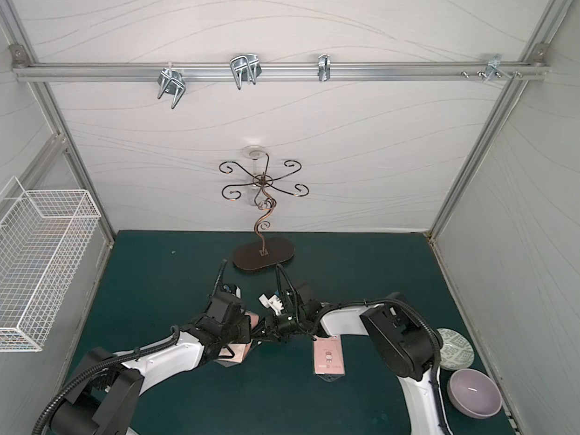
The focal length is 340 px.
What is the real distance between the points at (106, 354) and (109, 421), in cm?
9.2
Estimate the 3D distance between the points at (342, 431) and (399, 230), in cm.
78.3
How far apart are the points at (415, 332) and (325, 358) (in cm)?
37.9
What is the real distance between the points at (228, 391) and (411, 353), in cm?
48.2
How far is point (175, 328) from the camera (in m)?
0.634
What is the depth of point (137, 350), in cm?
50.7
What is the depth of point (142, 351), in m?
0.544
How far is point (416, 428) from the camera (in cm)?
64.9
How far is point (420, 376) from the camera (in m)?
0.582
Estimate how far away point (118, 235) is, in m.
1.244
